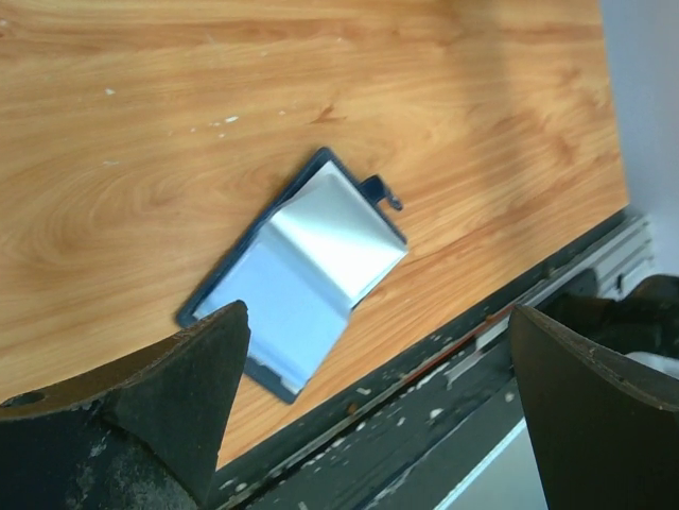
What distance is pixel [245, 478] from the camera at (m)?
Roughly 0.315 m.

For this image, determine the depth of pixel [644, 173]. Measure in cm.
Roughly 67.2 cm.

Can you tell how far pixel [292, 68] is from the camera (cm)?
Roughly 33.3 cm.

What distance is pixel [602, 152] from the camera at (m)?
Roughly 0.607 m.

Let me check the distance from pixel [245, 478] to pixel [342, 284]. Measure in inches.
Roughly 5.8 in.

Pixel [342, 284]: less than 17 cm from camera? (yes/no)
No.

